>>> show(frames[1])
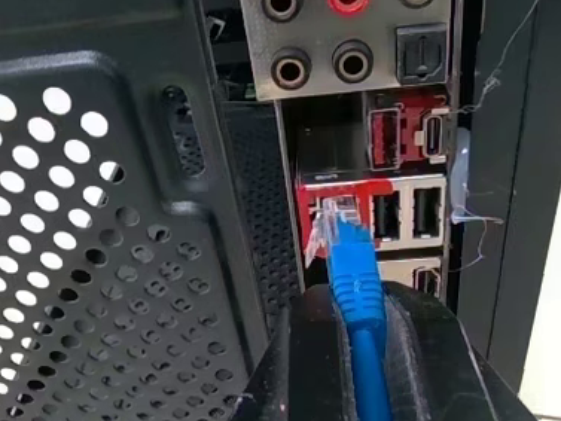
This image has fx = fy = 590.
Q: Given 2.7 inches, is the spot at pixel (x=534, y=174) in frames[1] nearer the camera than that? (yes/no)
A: No.
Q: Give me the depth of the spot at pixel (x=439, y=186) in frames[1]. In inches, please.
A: Around 4.8 inches.
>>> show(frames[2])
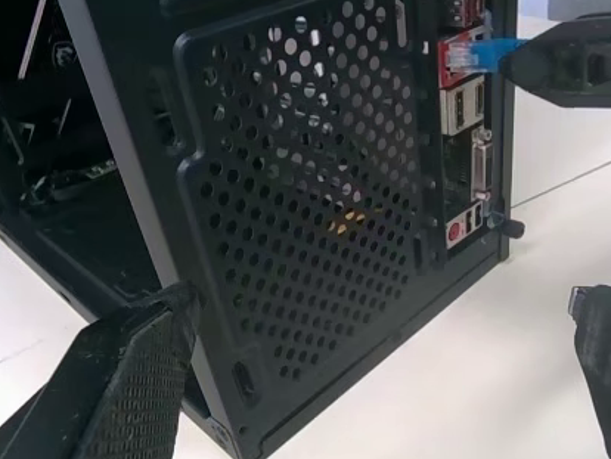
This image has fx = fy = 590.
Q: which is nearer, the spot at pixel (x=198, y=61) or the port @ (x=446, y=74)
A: The spot at pixel (x=198, y=61).
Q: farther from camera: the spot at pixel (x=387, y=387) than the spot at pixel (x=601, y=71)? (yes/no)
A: Yes.
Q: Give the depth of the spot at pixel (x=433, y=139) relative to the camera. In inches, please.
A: Around 9.7 inches.
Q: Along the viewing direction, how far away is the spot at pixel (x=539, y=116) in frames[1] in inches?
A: Around 4.3 inches.
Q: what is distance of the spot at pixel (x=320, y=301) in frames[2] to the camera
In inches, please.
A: Around 9.0 inches.
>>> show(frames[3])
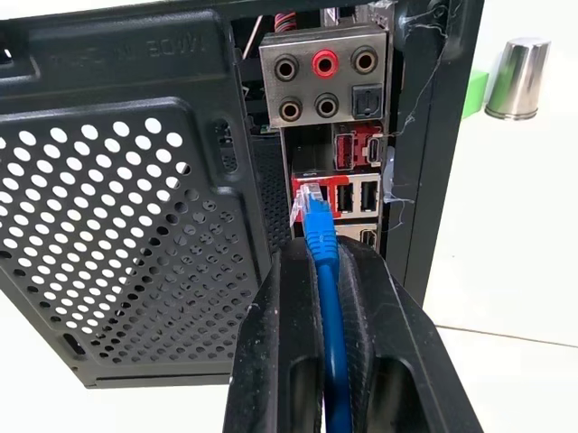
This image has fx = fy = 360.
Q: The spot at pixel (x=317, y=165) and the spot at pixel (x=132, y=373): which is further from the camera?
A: The spot at pixel (x=132, y=373).
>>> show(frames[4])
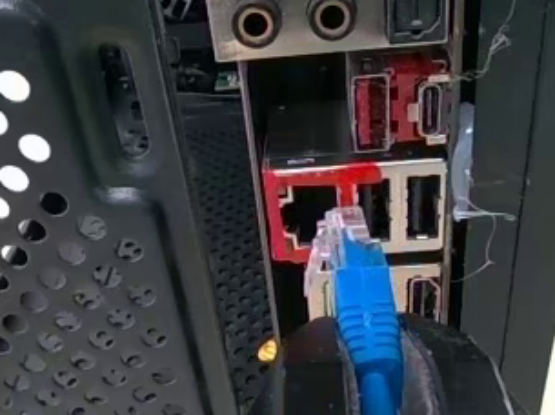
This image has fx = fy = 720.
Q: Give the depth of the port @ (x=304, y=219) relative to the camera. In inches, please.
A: Around 5.0 inches.
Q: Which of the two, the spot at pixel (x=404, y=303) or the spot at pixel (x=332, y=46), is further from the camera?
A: The spot at pixel (x=404, y=303).
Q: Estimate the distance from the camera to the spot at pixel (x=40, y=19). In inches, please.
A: Around 4.3 inches.
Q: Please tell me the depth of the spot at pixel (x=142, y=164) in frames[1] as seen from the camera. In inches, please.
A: Around 4.6 inches.
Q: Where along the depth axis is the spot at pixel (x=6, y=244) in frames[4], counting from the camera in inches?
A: Around 5.1 inches.
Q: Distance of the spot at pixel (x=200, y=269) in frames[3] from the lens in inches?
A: Around 5.9 inches.
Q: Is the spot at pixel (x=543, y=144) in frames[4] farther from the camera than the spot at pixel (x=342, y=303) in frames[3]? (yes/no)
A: Yes.
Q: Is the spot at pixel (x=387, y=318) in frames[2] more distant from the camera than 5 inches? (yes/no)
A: Yes.
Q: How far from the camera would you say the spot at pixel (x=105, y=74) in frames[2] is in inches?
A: Around 6.0 inches.
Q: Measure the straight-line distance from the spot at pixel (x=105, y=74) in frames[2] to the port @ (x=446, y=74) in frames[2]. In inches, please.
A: Around 5.7 inches.
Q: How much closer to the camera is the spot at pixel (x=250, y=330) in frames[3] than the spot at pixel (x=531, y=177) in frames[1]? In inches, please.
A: 2.1 inches.
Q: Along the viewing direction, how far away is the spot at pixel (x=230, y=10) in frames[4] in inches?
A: Around 4.3 inches.
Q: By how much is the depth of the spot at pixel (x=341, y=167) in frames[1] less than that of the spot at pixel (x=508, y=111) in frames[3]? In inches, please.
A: 13.3 inches.
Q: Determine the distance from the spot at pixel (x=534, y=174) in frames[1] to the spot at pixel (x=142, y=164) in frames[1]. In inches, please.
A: Around 3.1 inches.
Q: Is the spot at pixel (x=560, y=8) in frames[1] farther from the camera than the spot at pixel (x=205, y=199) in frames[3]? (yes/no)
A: No.
